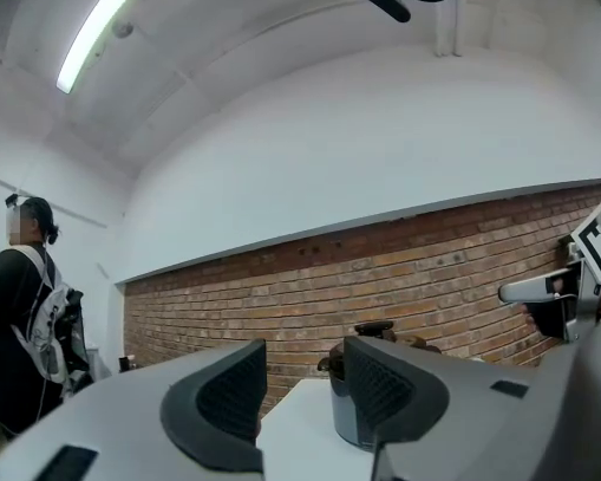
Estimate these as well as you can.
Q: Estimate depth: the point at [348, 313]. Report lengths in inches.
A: ~29.2 in.
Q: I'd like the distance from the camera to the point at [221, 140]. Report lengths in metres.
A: ~1.361 m.
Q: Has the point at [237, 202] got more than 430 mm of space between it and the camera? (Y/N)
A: Y.
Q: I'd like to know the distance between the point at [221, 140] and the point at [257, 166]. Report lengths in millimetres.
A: ~655 mm.
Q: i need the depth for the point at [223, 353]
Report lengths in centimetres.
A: ~7.0 cm.
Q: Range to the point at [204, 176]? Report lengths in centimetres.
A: ~126.4 cm.
